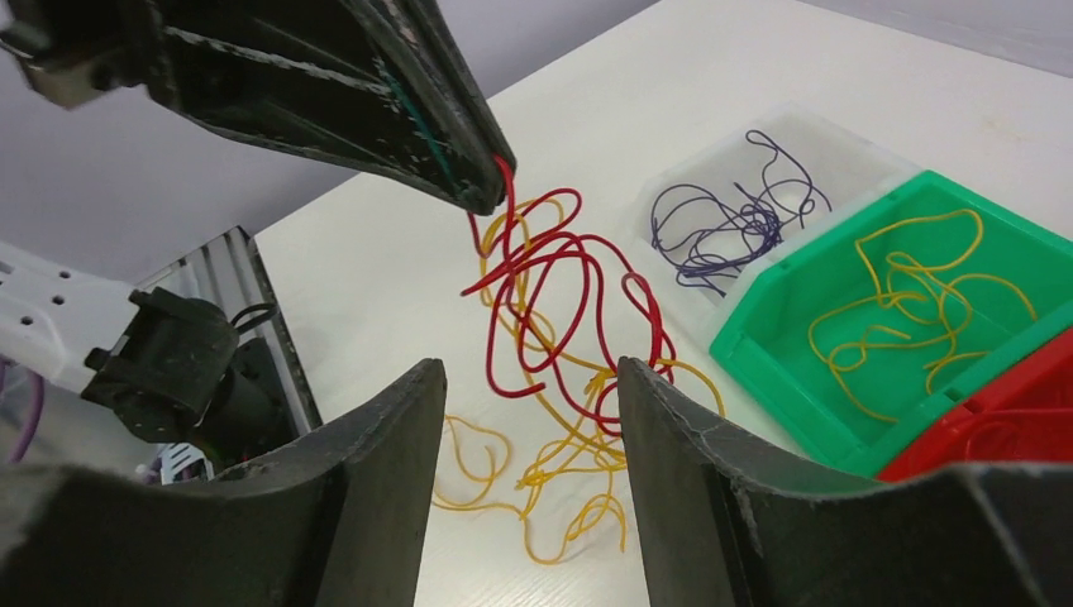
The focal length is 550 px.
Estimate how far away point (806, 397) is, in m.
0.32
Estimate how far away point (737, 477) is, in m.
0.07
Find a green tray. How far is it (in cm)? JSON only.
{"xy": [818, 278], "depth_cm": 35.7}
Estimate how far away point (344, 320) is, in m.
0.52
